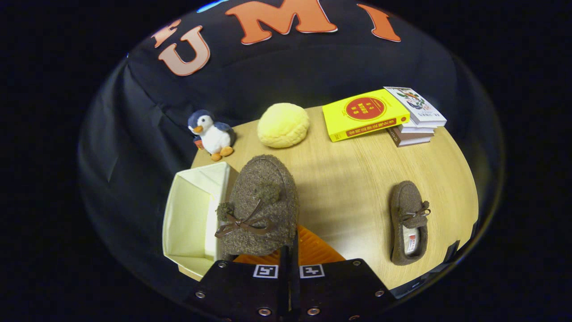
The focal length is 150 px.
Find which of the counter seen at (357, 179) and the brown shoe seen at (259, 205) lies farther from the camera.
It's the counter.
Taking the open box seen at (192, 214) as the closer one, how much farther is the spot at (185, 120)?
My estimate is 40.6 cm.
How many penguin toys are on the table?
There is one penguin toy on the table.
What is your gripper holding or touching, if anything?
My gripper is holding a brown shoe with a bow.
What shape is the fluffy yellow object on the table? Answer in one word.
Round
